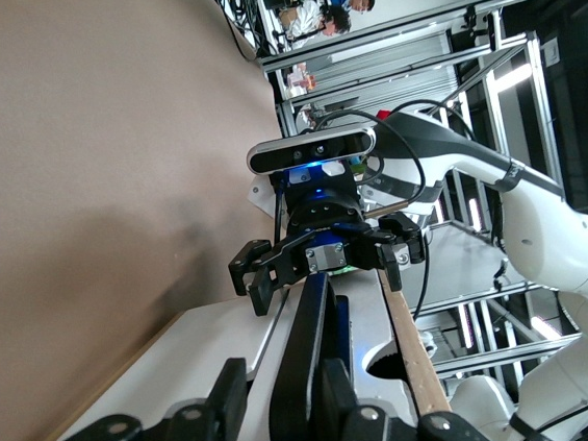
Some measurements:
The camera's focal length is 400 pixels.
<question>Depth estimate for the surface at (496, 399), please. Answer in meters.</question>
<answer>About 0.772 m.</answer>
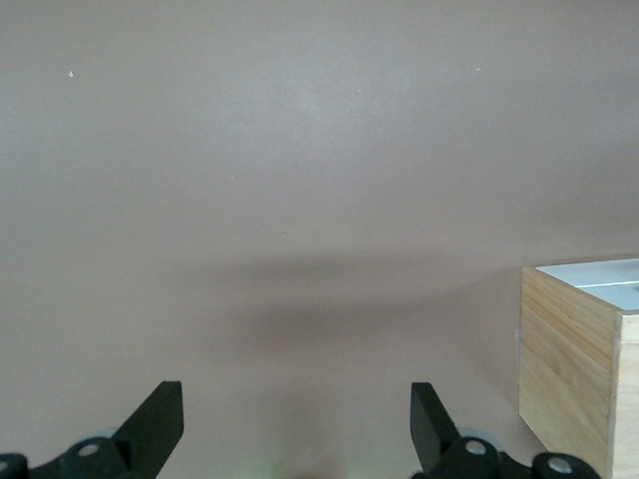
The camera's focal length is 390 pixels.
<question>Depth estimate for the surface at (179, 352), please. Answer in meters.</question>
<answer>About 0.615 m.</answer>
